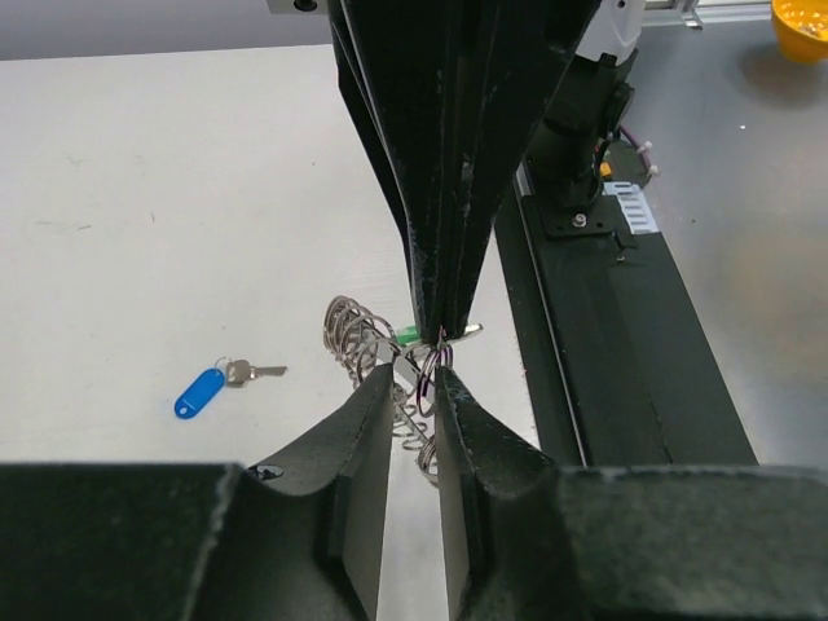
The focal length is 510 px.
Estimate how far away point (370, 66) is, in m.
0.087
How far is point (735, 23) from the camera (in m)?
0.684
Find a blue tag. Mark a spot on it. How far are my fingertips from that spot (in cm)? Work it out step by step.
Where the fingertips would meet: at (411, 377), depth ~ 14.9 cm
Blue tag: at (208, 384), depth ~ 42.0 cm
Ahead = object depth - fingertip depth = 42.0 - 14.9 = 27.1 cm
Right of the fingertips ~ -17.1 cm
Down from the fingertips ~ 3.8 cm
Total distance = sqrt(ahead**2 + right**2 + down**2) = sqrt(27.1**2 + (-17.1)**2 + 3.8**2) = 32.3 cm
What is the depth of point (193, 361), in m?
0.436
